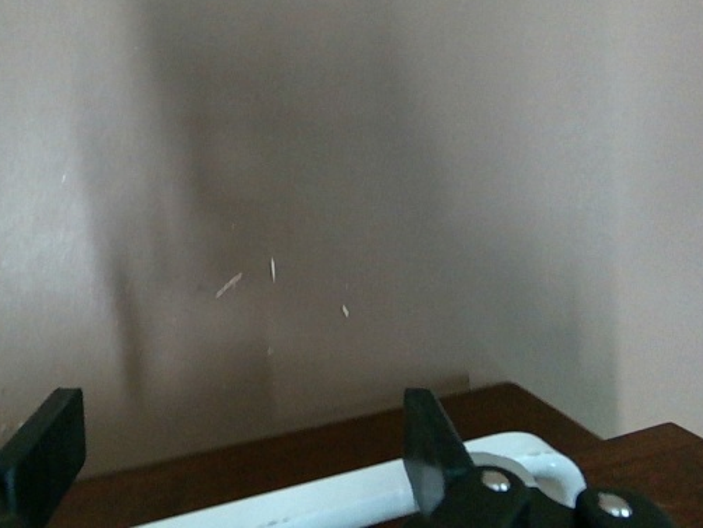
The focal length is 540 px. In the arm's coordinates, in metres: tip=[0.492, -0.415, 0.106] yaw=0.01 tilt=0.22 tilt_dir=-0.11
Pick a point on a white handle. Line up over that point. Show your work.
White handle: pixel (356, 497)
Where the gripper would land: (207, 295)
Error right in the image ≈ 0.041 m
Error up in the image ≈ -0.045 m
Image right, in the arm's axes = (cos(yaw), sin(yaw)) = (cos(0.01), sin(0.01)) = (1.000, 0.010)
Image up, in the arm's axes = (-sin(yaw), cos(yaw)) = (-0.010, 1.000)
Move = error right × image right + error up × image up = 0.041 × (1.000, 0.010) + (-0.045) × (-0.010, 1.000) = (0.041, -0.045) m
Goal = tip + move = (0.492, -0.415) + (0.041, -0.045) = (0.533, -0.460) m
Length of the move = √(0.041² + (-0.045)²) = 0.061 m
Lined up before moving (within 0.02 m)? 0.061 ≥ 0.02, so no
